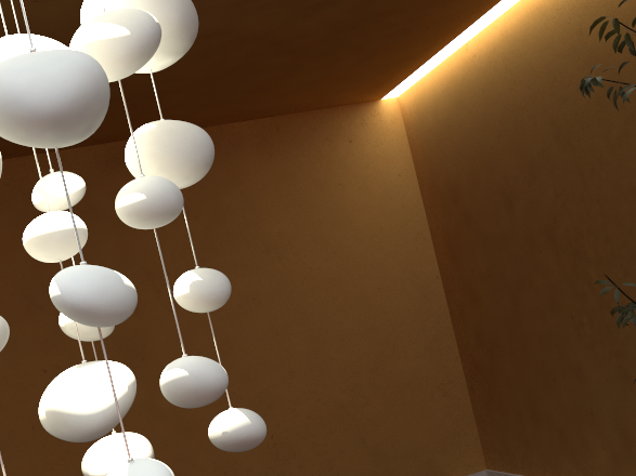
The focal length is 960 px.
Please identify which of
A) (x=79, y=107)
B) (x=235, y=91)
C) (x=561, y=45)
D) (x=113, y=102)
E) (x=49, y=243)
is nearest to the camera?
(x=79, y=107)

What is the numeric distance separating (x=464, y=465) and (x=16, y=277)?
3.10m

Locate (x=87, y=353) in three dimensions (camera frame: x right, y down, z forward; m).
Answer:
(-1.37, 0.69, 5.75)

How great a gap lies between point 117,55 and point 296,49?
154 inches

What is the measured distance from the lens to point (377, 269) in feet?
20.9

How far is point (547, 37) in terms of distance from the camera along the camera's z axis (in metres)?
4.79

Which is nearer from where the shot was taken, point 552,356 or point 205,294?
point 205,294

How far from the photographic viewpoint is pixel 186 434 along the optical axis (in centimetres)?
584

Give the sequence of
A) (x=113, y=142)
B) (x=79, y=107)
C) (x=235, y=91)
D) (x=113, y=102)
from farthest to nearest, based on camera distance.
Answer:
(x=113, y=142) > (x=235, y=91) > (x=113, y=102) > (x=79, y=107)

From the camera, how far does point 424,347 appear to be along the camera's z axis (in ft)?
20.9

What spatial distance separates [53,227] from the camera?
1183 mm

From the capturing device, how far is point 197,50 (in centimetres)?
456

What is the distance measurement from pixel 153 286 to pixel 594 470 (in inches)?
111

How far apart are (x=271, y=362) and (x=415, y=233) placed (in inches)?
52.2

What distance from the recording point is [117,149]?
599cm

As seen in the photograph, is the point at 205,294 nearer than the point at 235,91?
Yes

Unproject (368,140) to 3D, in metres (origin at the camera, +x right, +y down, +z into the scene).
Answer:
(0.34, -0.65, 6.48)

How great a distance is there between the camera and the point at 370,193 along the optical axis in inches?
253

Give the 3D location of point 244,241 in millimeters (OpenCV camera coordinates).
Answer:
(-465, 27, 6127)

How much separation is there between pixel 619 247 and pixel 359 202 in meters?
2.21

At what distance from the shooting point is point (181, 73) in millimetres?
4866

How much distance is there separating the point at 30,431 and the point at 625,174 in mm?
3596

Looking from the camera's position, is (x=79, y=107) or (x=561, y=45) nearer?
(x=79, y=107)
